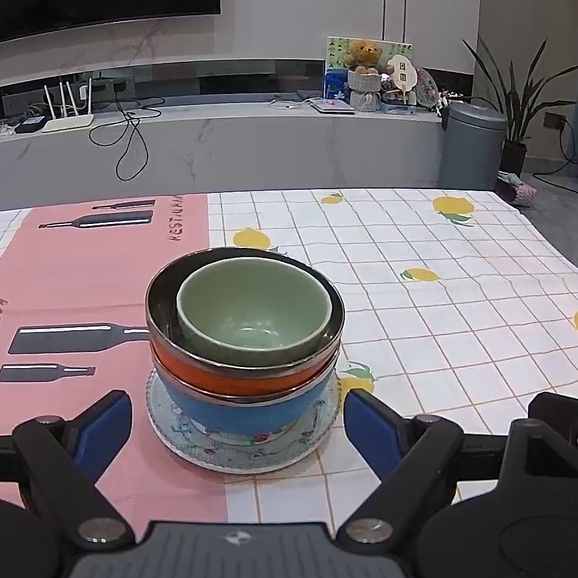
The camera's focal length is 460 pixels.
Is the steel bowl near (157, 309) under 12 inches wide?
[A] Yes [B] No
[A] Yes

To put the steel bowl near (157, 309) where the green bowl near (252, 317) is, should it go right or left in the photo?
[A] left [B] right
[B] right

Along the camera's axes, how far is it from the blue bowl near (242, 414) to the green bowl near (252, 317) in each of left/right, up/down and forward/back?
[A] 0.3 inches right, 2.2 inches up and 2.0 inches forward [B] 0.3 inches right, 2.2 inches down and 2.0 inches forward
[A] 0.3 inches right, 2.2 inches up and 2.0 inches forward

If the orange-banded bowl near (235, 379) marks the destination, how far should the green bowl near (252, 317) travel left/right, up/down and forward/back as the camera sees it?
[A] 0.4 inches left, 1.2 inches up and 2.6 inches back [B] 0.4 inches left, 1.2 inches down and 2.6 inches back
[B] 0.4 inches left, 1.2 inches down and 2.6 inches back

